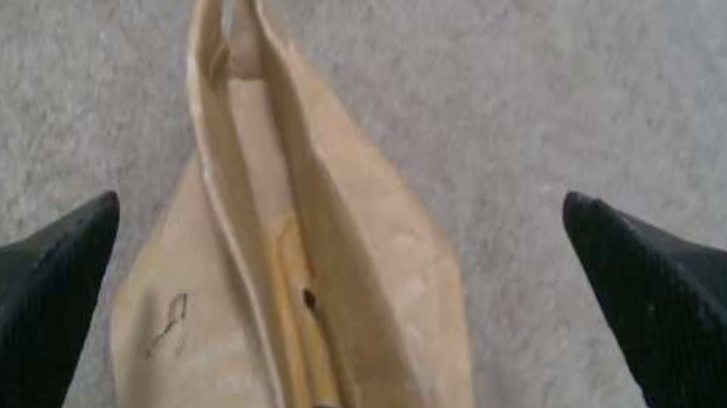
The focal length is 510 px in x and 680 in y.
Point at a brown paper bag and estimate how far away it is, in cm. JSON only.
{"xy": [290, 330], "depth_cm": 15.0}
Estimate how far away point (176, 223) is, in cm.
15.5
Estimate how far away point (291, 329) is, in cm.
15.1
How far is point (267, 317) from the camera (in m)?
0.140
